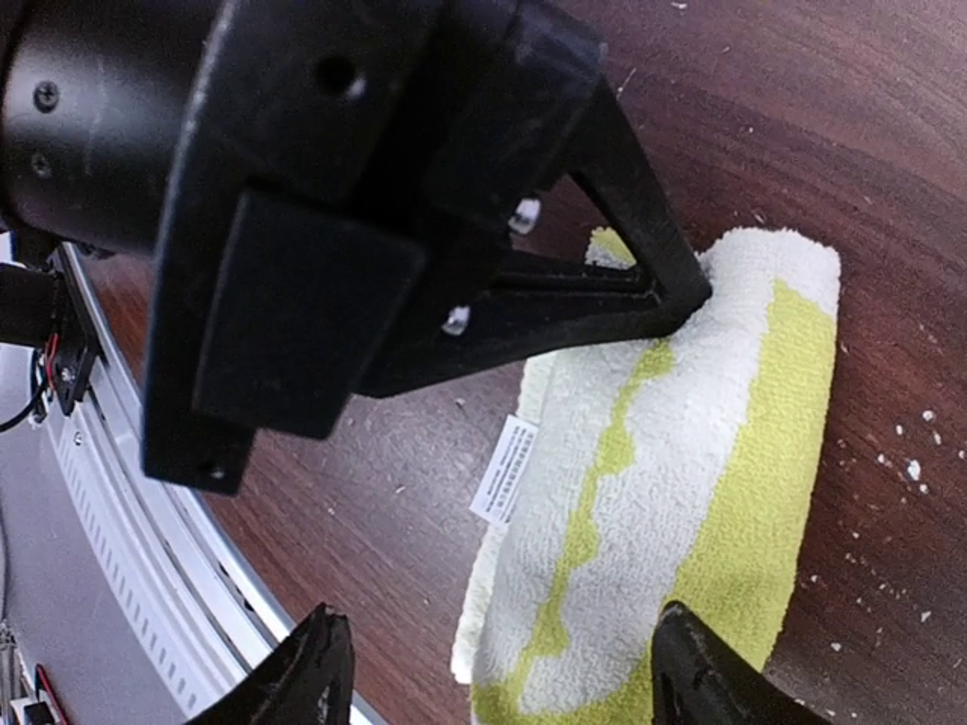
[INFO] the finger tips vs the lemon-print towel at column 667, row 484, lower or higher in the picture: lower
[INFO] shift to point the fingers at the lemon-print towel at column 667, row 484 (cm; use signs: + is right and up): +3, +2
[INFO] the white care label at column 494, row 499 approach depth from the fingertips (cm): 6
